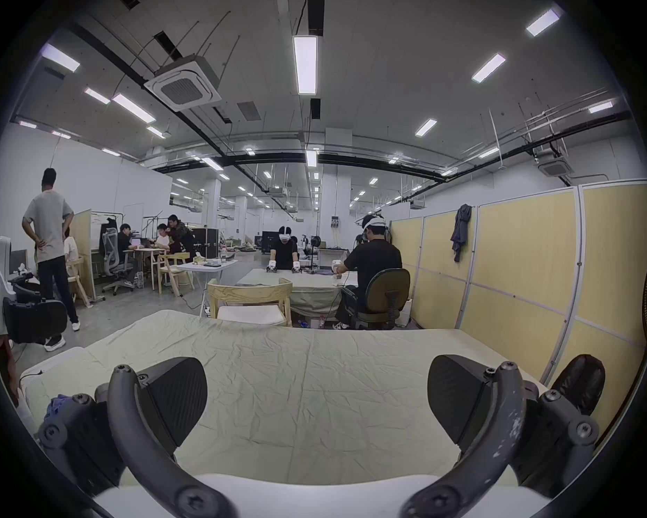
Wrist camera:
Distance from the surface at <428, 246> to the surface at <331, 164>?
538cm

Order the surface at <344, 180> and the surface at <280, 170> by distance to the camera: which is closest?
the surface at <344, 180>

depth of the surface at <289, 89> relative to the surface at <428, 246>, how much more
196cm

Taking depth into account, what's the distance between the surface at <344, 180> and the surface at <280, 170>?
291cm

What's the spatial distance between the surface at <192, 167> and the surface at <342, 162>?
544cm

Could you estimate how far the surface at <342, 162> is from the camera?
583cm

